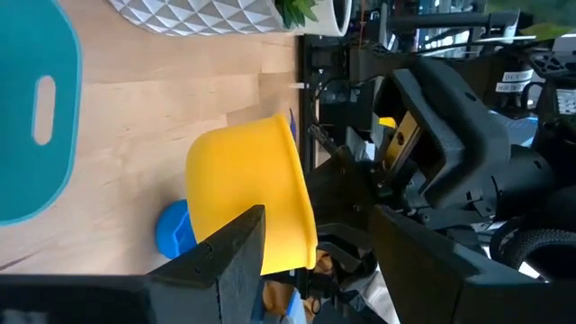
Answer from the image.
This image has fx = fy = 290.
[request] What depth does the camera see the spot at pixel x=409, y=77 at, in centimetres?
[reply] The depth is 15.2 centimetres.
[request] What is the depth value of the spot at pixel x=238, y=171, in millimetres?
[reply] Estimated at 134 millimetres.
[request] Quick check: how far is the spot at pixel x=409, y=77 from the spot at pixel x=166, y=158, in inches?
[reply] Around 9.3 inches, point to point.
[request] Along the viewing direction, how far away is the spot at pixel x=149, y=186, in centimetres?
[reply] It's roughly 27.4 centimetres from the lens.
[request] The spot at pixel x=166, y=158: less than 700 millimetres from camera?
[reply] Yes.
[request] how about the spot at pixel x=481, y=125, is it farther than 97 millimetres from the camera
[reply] Yes.
